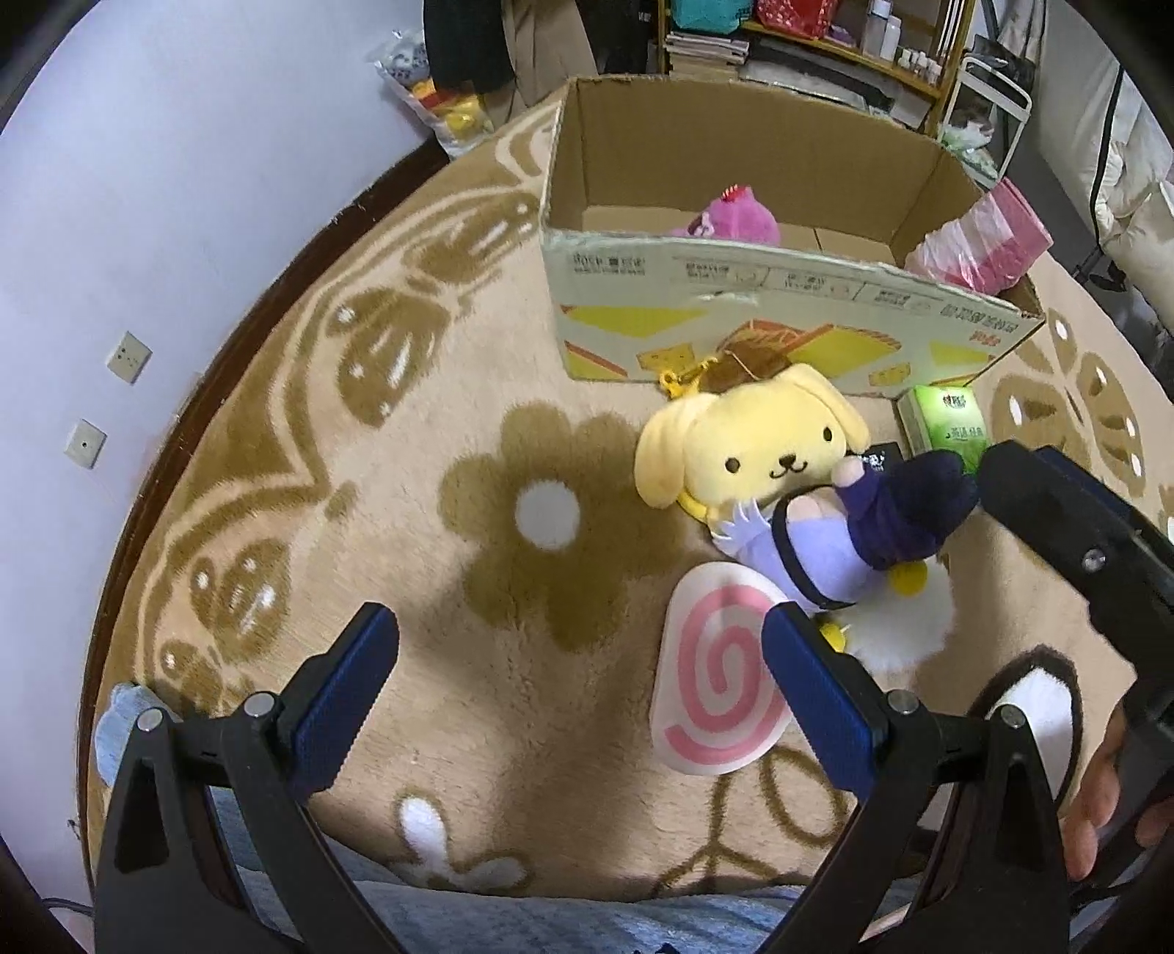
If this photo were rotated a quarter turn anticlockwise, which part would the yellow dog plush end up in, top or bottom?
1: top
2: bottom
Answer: 1
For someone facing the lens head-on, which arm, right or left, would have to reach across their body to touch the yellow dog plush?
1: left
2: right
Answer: 2
